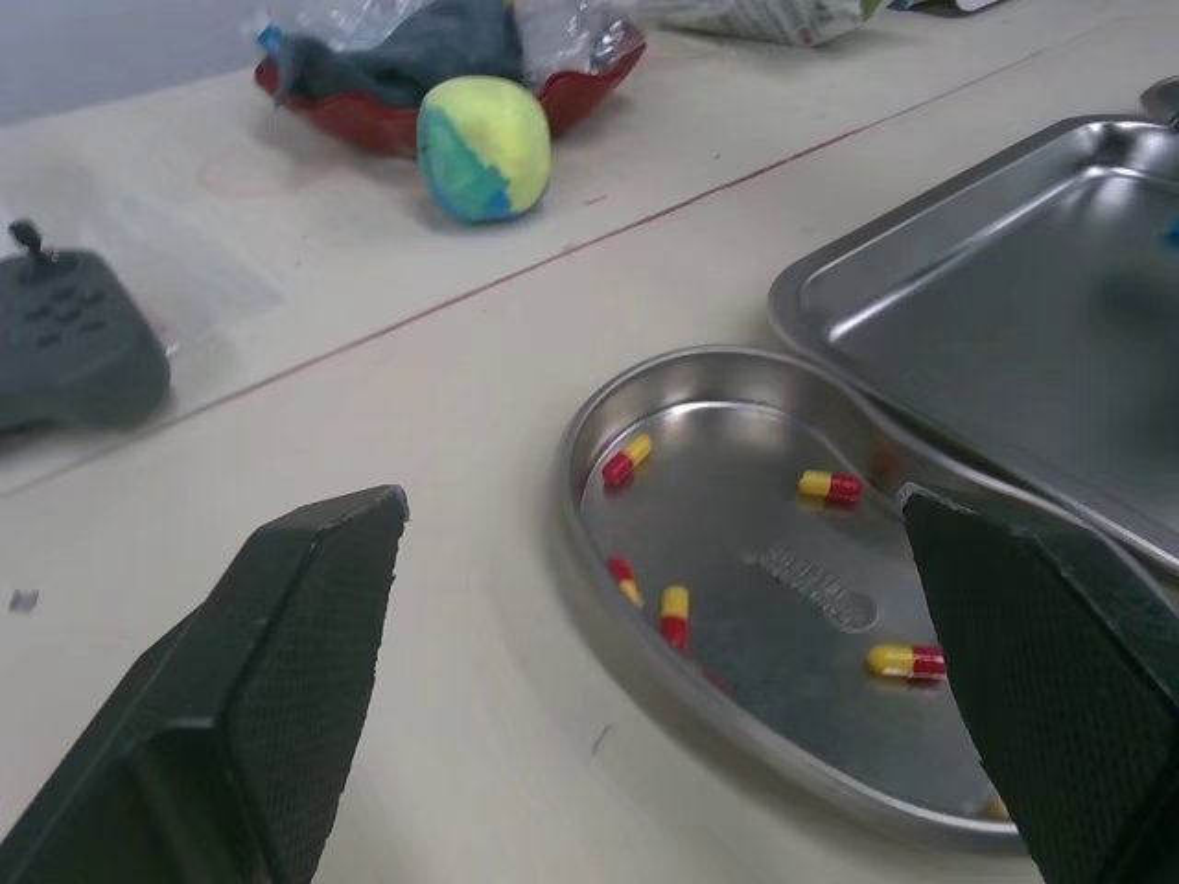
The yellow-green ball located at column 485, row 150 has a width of 6.5 centimetres.
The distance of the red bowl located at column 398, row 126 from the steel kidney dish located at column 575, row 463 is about 26.6 centimetres.
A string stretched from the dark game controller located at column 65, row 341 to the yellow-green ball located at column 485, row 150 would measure 18.9 centimetres.
